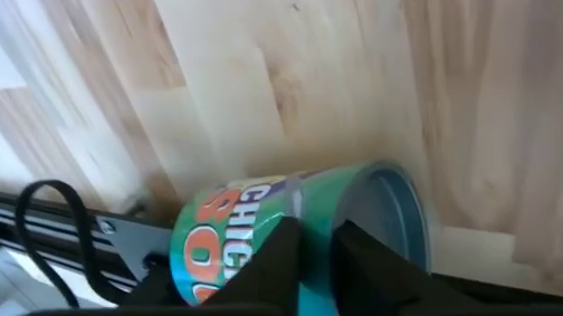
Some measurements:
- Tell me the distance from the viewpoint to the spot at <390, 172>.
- 0.120 m.
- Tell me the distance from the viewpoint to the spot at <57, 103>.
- 0.205 m.
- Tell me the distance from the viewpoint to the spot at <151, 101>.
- 0.174 m.
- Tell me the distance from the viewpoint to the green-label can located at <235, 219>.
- 0.113 m.
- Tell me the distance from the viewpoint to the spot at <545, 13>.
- 0.096 m.
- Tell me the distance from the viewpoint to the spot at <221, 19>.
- 0.135 m.
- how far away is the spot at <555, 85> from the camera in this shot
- 0.104 m.
